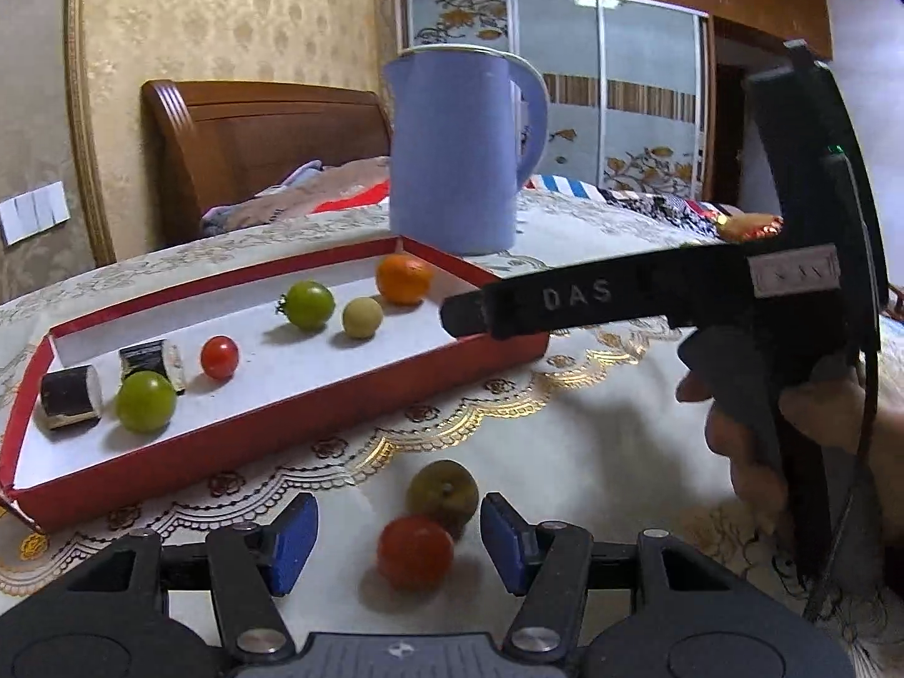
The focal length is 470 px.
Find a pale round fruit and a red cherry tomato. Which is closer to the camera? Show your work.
Pale round fruit: at (362, 316), depth ≈ 30.5 cm
Red cherry tomato: at (218, 357), depth ≈ 26.9 cm
Compare the depths: 26.9 < 30.5
Answer: red cherry tomato
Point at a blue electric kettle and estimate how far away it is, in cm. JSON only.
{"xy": [461, 150], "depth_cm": 43.6}
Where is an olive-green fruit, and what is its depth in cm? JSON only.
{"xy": [443, 491], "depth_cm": 17.2}
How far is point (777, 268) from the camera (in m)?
0.100
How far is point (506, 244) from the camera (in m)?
0.503
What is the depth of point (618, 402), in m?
0.251
